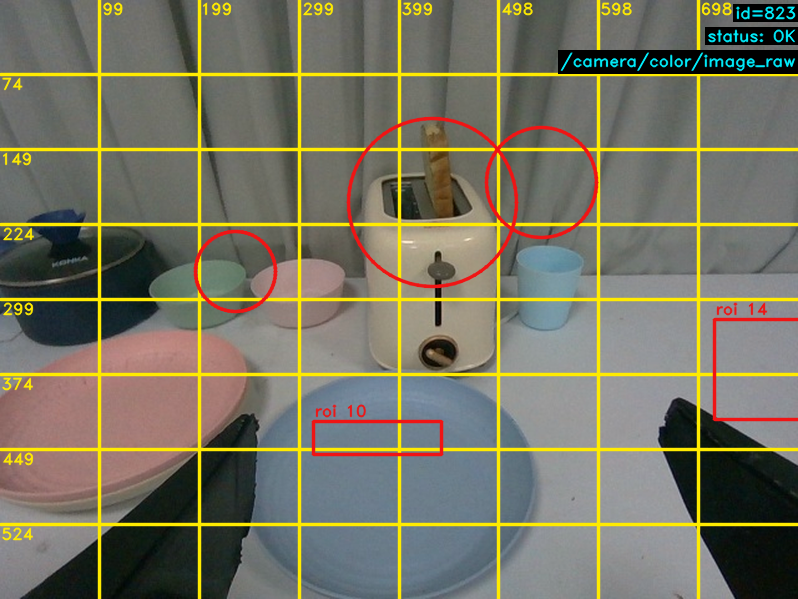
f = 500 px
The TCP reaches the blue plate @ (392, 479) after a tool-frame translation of 0.6 in left, 10.1 in down and 8.0 in forward.
